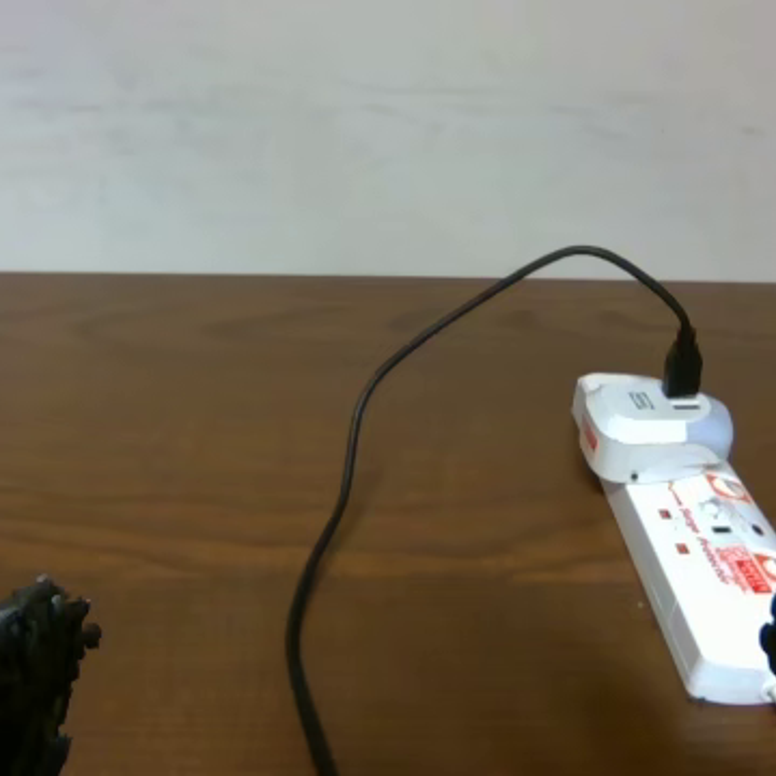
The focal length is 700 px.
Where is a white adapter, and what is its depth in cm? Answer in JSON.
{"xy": [636, 421], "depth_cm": 32.9}
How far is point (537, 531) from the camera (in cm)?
34.4
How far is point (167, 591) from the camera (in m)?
0.309
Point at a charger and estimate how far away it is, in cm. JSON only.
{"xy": [356, 432], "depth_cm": 40.0}
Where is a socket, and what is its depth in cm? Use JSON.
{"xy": [701, 548], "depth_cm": 29.9}
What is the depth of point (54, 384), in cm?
45.5
